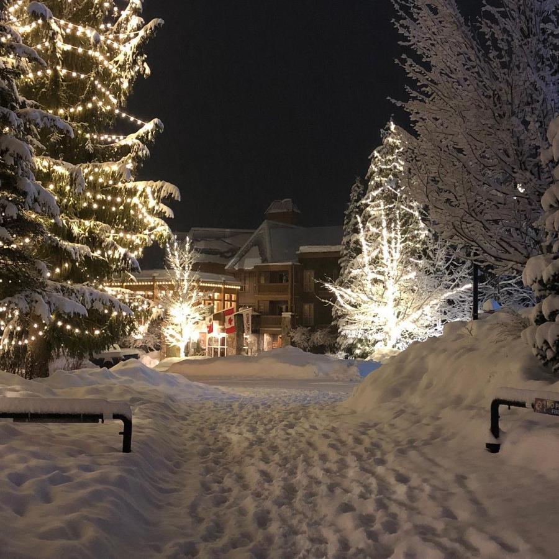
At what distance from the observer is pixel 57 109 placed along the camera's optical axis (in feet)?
52.1

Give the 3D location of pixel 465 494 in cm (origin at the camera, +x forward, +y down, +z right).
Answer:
(506, 212, 183)

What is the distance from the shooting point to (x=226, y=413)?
11664mm

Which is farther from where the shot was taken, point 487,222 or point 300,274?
point 300,274

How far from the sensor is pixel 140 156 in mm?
16828

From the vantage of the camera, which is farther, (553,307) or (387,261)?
(387,261)

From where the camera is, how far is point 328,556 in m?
3.98

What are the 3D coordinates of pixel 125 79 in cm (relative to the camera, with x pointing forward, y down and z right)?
(1684, -655, -506)

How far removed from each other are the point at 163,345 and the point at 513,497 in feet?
130

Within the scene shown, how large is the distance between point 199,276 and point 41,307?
33902mm

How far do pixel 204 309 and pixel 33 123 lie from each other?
28253 millimetres

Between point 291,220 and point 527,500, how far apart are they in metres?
53.8

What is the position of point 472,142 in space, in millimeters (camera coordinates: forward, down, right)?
(9305, -2481, 3506)

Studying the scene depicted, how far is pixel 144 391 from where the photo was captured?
13.3 meters

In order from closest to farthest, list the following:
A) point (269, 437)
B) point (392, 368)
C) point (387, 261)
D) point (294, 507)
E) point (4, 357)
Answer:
point (294, 507) → point (269, 437) → point (392, 368) → point (4, 357) → point (387, 261)

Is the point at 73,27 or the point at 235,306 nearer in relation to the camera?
the point at 73,27

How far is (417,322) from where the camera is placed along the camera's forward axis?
28.2 meters

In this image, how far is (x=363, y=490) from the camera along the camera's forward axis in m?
5.46

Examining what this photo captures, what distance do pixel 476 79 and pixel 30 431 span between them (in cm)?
938

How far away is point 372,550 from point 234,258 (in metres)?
47.8

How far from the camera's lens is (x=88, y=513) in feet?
14.1

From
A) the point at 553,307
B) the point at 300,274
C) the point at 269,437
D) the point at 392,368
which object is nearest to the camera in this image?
the point at 553,307

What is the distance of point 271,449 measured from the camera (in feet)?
25.2
